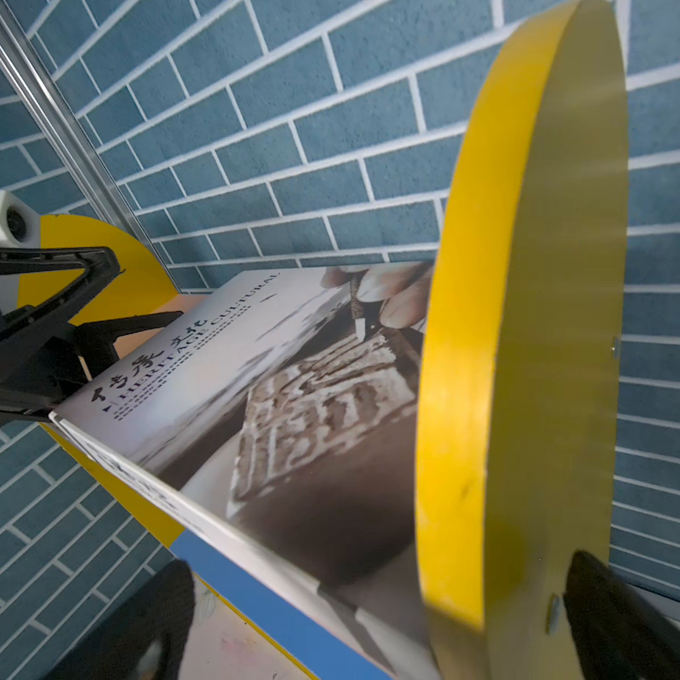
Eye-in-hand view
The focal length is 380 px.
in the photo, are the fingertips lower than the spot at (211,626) no
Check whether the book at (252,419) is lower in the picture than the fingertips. no
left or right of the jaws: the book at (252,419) left
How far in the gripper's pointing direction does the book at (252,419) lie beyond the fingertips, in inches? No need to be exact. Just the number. 3
